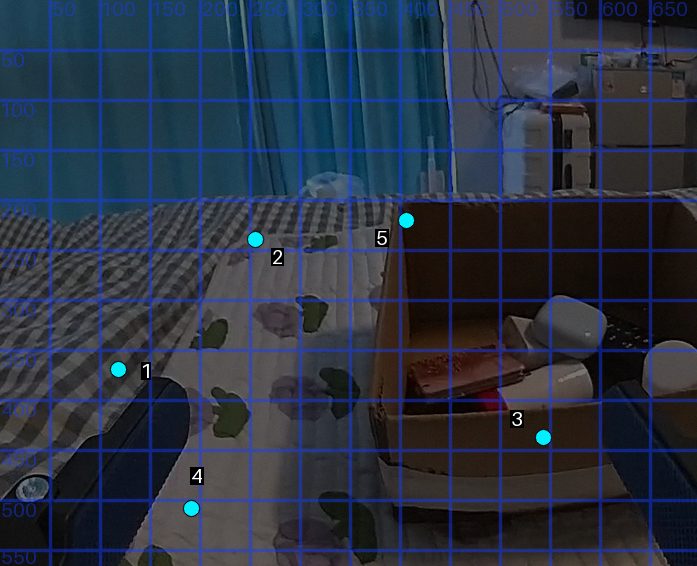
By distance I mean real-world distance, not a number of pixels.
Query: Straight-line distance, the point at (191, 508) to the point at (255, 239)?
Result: approx 35.4 centimetres
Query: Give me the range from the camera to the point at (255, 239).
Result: About 54.5 centimetres.
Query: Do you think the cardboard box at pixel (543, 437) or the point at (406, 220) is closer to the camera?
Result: That's the cardboard box at pixel (543, 437).
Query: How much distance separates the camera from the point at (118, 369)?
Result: 30.6 centimetres.
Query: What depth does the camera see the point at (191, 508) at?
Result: About 23.2 centimetres.
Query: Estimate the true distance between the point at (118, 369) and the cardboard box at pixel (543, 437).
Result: 25.8 centimetres or so.
